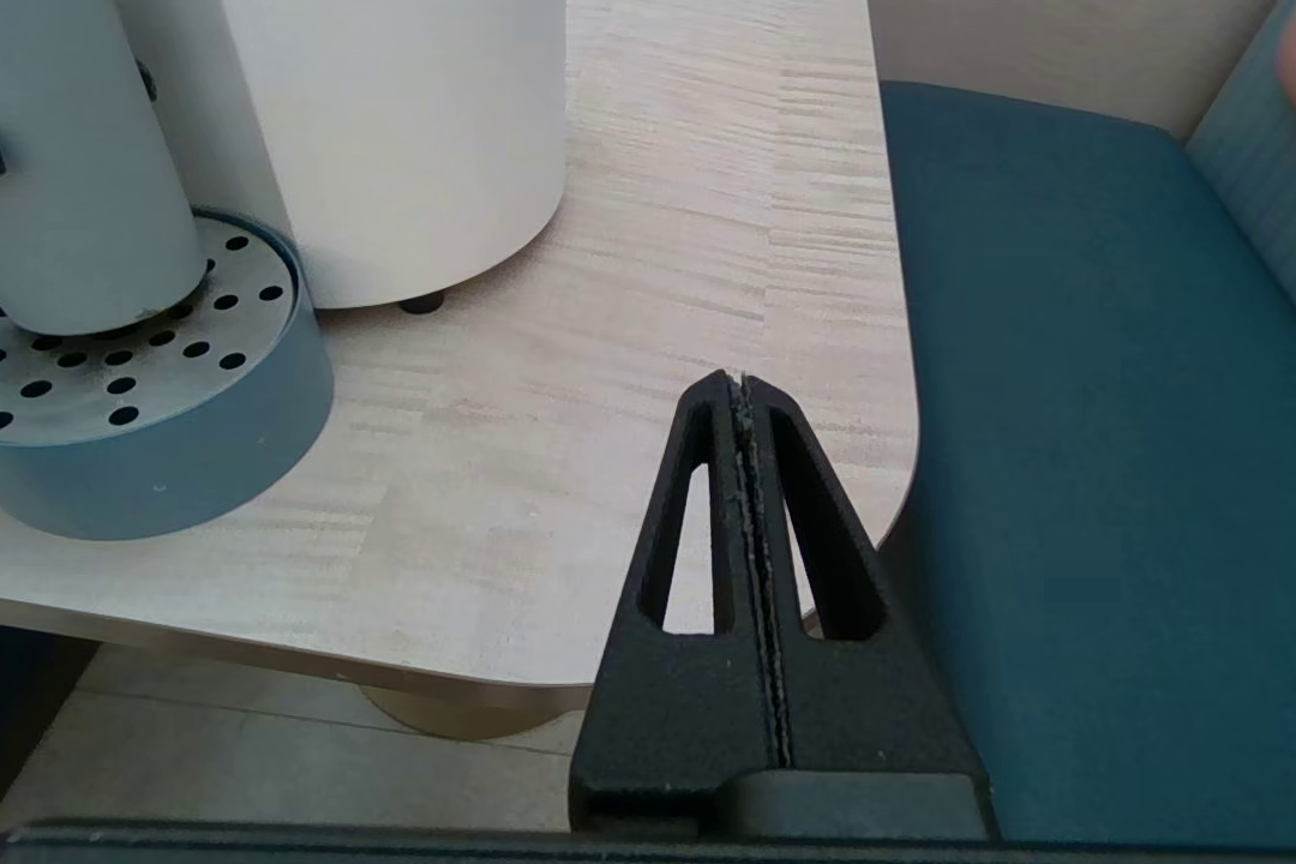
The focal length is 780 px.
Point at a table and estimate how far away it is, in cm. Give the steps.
Location: (661, 277)
Edge pixels: (16, 622), (890, 187)
Span in the image = √((890 − 16)² + (622 − 187)²) = 976 px
Actual span ≈ 42.0 cm
Distance from the camera = focal length × actual span ÷ span in the image = 780 × 42.0 ÷ 976 = 33.6 cm
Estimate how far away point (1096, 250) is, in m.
0.908
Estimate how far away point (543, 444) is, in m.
0.288
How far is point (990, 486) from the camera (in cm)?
67.2
